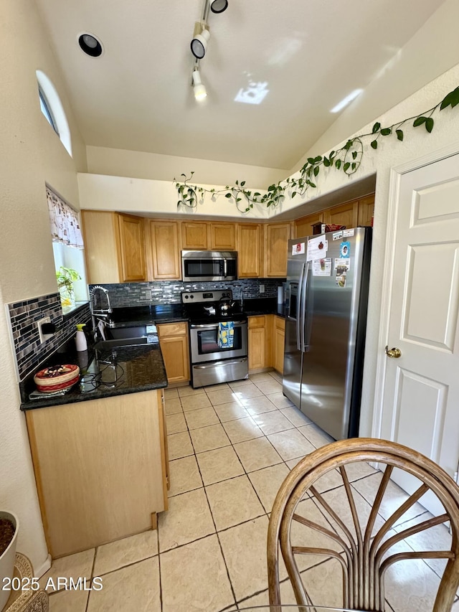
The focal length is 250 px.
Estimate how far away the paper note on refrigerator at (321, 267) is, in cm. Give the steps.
Opposite edges: (311, 267), (331, 267)
Real size ≈ 16.4 cm
Size in pixels = 331 - 311 = 20 px
Depth = focal length · real size / size in pixels = 250 · 16.4 / 20 = 205.0 cm
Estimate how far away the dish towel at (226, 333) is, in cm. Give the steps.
Opposite edges: (226, 321), (225, 348)
Real size ≈ 33.6 cm
Size in pixels = √((226 - 225)² + (348 - 321)²) = 27 px
Depth = focal length · real size / size in pixels = 250 · 33.6 / 27 = 311.1 cm
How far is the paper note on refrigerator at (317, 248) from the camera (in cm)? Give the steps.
Opposite edges: (318, 236), (318, 260)
Real size ≈ 19.8 cm
Size in pixels = 260 - 236 = 24 px
Depth = focal length · real size / size in pixels = 250 · 19.8 / 24 = 206.2 cm
